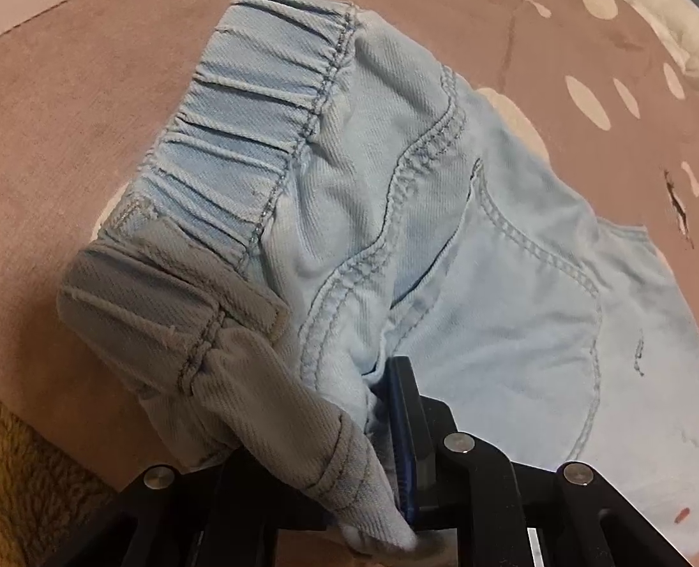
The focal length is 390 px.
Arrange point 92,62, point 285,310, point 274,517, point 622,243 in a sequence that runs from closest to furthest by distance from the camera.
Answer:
point 274,517, point 285,310, point 92,62, point 622,243

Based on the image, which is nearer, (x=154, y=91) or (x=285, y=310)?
(x=285, y=310)

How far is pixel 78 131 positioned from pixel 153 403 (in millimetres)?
90

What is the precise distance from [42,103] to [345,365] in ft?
0.44

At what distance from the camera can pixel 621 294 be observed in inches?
7.65

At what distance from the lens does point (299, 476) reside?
6.8 cm

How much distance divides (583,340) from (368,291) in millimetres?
121

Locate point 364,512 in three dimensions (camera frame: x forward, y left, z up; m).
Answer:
(0.068, -0.003, -0.045)

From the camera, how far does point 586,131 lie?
0.27 metres

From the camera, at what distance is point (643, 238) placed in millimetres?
210

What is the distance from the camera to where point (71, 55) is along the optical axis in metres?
0.10

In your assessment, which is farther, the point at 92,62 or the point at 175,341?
the point at 92,62

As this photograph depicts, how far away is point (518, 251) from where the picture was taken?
15.5cm

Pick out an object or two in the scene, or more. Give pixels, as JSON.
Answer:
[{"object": "brown bedspread", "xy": [11, 118]}, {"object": "white plush toy", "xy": [675, 16]}]

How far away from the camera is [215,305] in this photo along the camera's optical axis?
80mm

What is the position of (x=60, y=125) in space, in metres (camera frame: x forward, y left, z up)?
(0.098, 0.097, 0.051)

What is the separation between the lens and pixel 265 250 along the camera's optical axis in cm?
8.5

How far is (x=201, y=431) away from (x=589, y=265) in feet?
0.63
